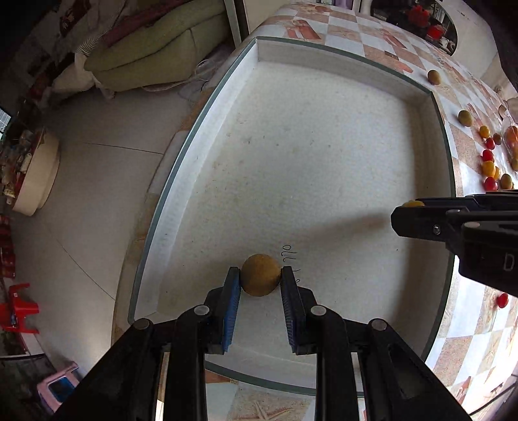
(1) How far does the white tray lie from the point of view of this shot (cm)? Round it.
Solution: 15
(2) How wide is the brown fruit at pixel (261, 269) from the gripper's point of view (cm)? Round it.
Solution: 2
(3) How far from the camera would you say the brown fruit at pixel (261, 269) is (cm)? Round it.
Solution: 11
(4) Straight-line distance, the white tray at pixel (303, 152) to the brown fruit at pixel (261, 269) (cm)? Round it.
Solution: 10
